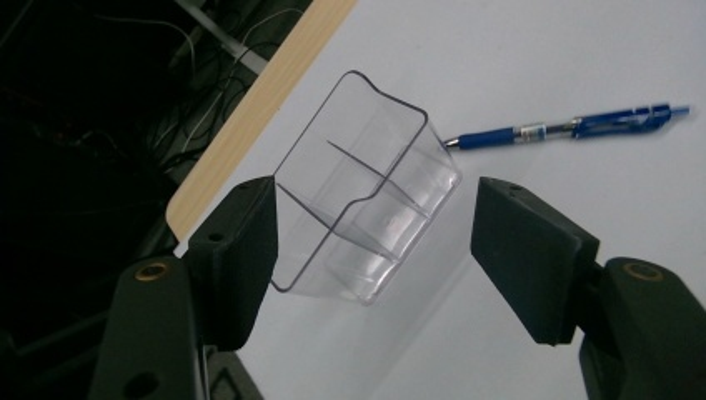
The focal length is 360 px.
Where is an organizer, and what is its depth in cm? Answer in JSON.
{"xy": [368, 175], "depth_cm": 30.4}
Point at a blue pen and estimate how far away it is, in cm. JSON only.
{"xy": [640, 120], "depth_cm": 22.2}
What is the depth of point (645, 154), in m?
0.222
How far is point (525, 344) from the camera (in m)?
0.222
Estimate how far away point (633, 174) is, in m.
0.222
